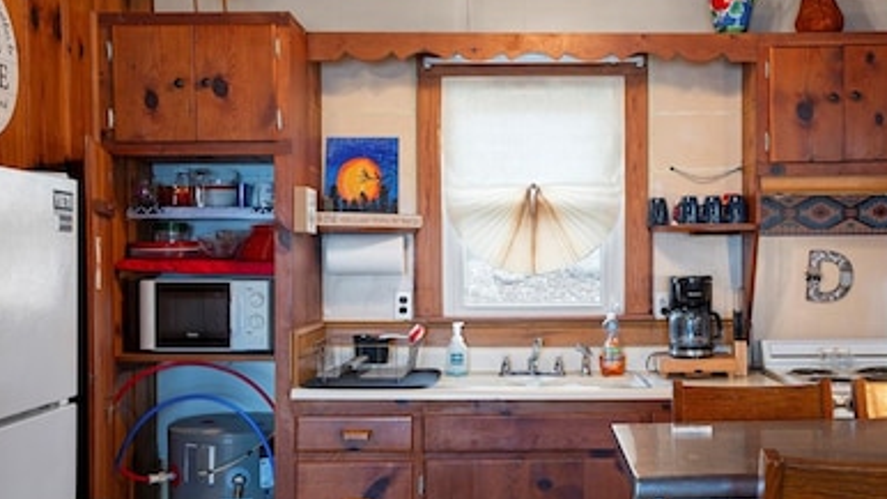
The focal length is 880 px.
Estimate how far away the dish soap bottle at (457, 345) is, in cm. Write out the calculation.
Edge pixels: (457, 321), (457, 375)
True size ≈ 22.3 cm
Size in pixels = 375 - 321 = 54 px
Depth = focal length * true size / size in pixels = 880 * 22.3 / 54 = 363.4 cm
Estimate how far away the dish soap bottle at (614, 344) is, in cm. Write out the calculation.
Edge pixels: (612, 313), (612, 376)
True size ≈ 25.8 cm
Size in pixels = 376 - 313 = 63 px
Depth = focal length * true size / size in pixels = 880 * 25.8 / 63 = 360.4 cm
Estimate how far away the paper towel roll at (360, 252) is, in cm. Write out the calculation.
Edge pixels: (321, 254), (411, 254)
True size ≈ 37.0 cm
Size in pixels = 411 - 321 = 90 px
Depth = focal length * true size / size in pixels = 880 * 37.0 / 90 = 361.8 cm
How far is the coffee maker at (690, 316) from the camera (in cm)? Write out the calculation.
Edge pixels: (693, 275), (693, 357)
True size ≈ 33.2 cm
Size in pixels = 357 - 275 = 82 px
Depth = focal length * true size / size in pixels = 880 * 33.2 / 82 = 356.3 cm
